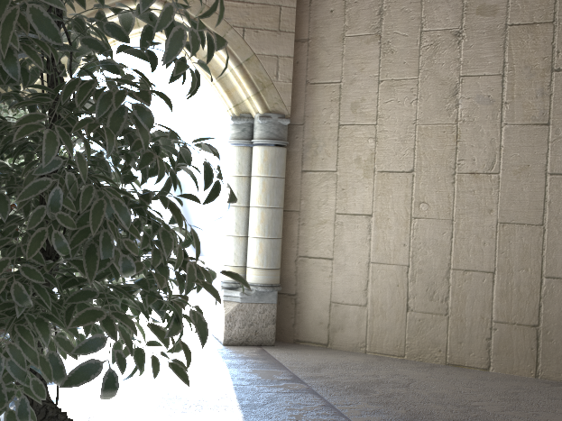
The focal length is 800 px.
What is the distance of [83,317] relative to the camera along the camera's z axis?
4.37ft

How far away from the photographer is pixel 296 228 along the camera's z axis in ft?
20.6

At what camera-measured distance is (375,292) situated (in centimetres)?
592

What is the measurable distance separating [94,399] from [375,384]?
1712 mm

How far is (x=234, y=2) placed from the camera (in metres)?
6.00

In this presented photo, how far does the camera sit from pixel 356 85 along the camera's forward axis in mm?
6065

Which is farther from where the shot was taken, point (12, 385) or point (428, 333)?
point (428, 333)

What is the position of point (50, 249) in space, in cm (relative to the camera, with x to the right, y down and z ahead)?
(-46, 8, 160)

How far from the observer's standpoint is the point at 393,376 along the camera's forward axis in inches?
201

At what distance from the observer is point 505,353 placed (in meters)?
5.41

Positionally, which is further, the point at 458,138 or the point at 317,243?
the point at 317,243

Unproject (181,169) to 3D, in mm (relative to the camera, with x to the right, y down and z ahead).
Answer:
(-206, -86, 1656)

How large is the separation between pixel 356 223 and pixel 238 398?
2.16 metres

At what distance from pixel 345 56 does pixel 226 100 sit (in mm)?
961

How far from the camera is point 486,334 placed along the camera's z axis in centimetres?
548

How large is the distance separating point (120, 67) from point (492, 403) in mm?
3401

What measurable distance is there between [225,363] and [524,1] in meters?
3.15

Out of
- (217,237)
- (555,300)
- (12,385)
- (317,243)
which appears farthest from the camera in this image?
(217,237)

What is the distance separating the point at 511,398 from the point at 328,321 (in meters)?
1.81

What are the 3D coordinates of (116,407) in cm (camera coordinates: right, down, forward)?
(-81, 97, 389)

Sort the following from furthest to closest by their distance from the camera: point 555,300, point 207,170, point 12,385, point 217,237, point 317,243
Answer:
point 217,237, point 317,243, point 555,300, point 207,170, point 12,385

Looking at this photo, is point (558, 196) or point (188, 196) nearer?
point (188, 196)

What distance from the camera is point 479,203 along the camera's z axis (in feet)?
18.2
